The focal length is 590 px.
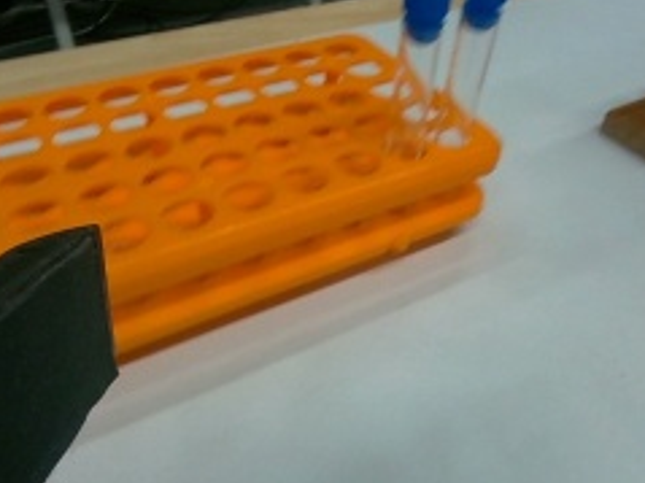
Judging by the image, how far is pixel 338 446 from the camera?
19.2 cm

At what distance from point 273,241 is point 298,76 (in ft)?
0.35

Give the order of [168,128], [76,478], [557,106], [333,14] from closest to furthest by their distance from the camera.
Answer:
[76,478] < [168,128] < [557,106] < [333,14]

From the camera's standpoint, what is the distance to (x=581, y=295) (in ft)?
0.80

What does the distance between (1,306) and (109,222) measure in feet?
0.45

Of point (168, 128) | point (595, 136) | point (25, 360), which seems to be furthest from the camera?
point (595, 136)

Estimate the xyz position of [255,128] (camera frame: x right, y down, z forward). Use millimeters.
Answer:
(-29, -49, 251)

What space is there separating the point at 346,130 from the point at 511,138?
131 mm

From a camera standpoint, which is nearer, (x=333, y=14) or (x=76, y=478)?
(x=76, y=478)

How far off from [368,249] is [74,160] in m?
0.12

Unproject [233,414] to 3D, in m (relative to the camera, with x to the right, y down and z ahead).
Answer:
(-0.030, 0.058, 0.200)

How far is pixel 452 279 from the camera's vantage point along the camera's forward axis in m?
0.25

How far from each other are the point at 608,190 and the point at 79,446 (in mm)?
266

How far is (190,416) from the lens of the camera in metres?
0.20

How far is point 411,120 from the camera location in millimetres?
218

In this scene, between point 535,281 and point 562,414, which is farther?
point 535,281

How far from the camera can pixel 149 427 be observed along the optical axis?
0.20 metres

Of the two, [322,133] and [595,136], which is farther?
[595,136]

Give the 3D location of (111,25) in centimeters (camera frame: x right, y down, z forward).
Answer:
(-66.5, -68.5, 185.4)

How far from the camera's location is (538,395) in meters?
0.21

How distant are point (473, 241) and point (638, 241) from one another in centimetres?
7.9

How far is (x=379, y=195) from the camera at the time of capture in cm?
21.9

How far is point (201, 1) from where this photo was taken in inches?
80.01
